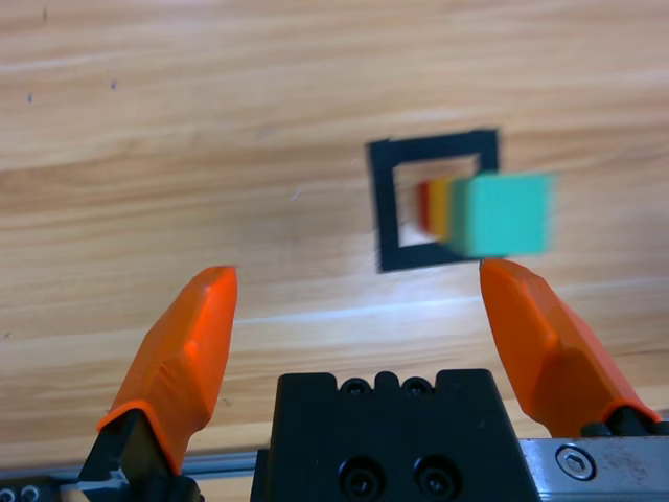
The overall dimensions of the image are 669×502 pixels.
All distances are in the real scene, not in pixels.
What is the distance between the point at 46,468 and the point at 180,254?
231 millimetres

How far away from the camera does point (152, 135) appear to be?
320 mm

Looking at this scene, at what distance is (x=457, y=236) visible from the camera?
24.8 cm

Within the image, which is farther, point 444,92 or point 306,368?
point 306,368

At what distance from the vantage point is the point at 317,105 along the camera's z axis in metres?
0.314

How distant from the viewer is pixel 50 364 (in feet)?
1.138

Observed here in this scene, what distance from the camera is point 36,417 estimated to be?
1.160ft

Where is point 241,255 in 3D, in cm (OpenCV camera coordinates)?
(-7.4, 0.1, 33.1)

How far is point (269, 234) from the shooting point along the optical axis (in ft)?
1.078

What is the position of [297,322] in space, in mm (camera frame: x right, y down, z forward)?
(-30, 56, 338)

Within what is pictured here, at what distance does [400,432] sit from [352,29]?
0.309 meters

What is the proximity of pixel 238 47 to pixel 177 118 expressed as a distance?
0.072m

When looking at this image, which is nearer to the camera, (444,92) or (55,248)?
(444,92)

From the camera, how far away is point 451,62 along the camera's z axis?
308mm

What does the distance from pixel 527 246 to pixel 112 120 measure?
312mm

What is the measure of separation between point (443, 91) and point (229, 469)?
1.174 ft

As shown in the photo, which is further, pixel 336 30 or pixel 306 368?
pixel 306 368

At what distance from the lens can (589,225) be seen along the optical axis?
1.058 feet

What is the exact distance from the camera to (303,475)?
6.3 centimetres

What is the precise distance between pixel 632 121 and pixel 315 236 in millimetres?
259

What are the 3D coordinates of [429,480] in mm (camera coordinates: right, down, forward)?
(15, 36, 64)
